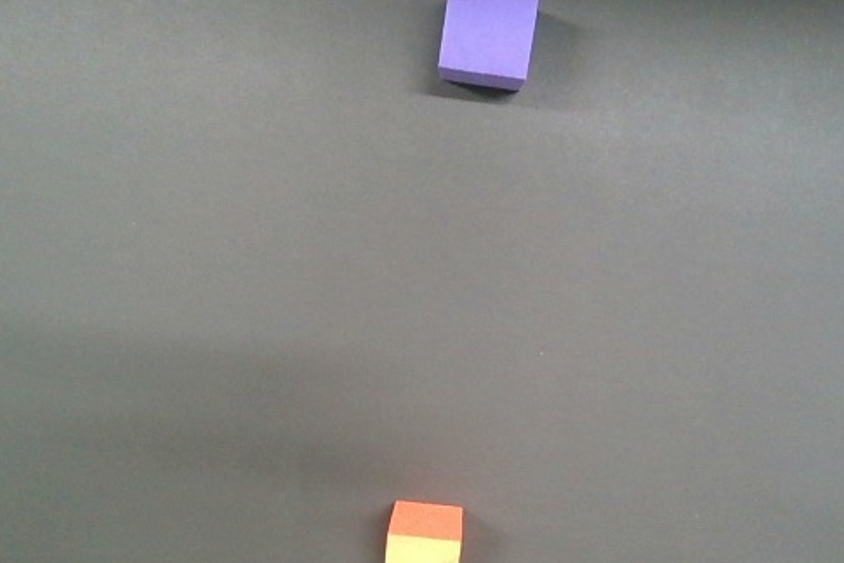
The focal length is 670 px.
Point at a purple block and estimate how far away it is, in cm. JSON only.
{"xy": [492, 13], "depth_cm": 45.0}
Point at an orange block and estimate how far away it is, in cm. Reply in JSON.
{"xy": [426, 530], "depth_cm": 56.0}
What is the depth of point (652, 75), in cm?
50.4
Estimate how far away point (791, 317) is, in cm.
54.1
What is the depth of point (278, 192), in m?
0.539
